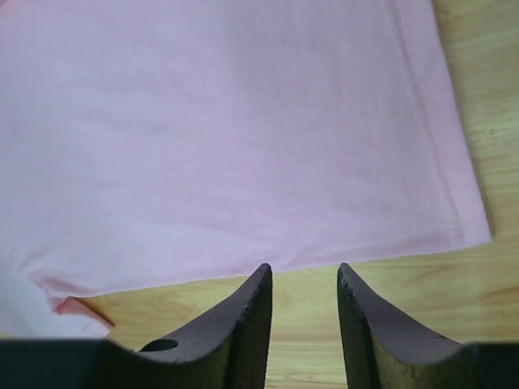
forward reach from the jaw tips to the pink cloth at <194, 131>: 13 cm
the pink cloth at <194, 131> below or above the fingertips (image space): Above
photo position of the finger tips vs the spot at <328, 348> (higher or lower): Higher
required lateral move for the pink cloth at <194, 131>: Left
